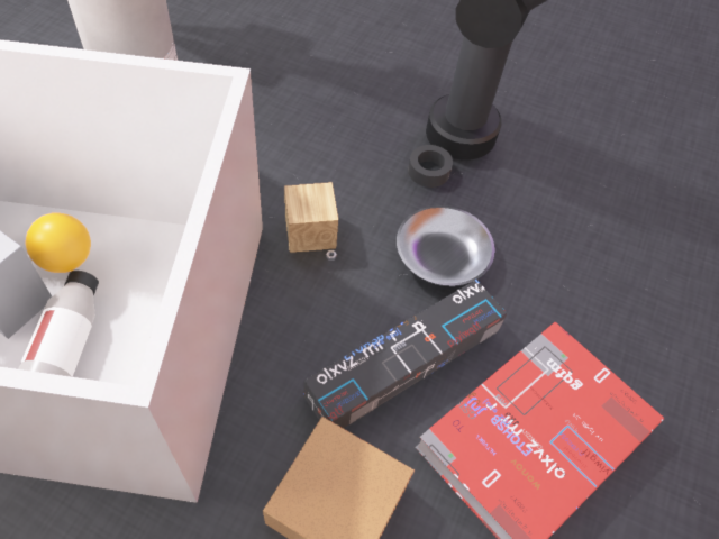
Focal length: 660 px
> Which lies at a shorter distance from the camera: the box at (337, 489) or the bowl at (445, 245)?
the box
> Which lies at a shorter distance from the camera: the point at (539, 198) or the point at (536, 432)?
the point at (536, 432)
> How far away does the point at (594, 442) sit from the point where this was shot?
59 centimeters
> I'd like the distance from the camera to the point at (63, 175).
67 centimeters
> Distance from the point at (634, 495) to the bowl at (445, 245)?
30 centimeters
> Would you say the point at (634, 495) sits under 100 centimeters away from the camera?
yes
> What is the true 3D distance from the point at (539, 198) to the box at (337, 489)?
43 centimeters
> what is distance of the point at (301, 207) to the camera
68 centimeters
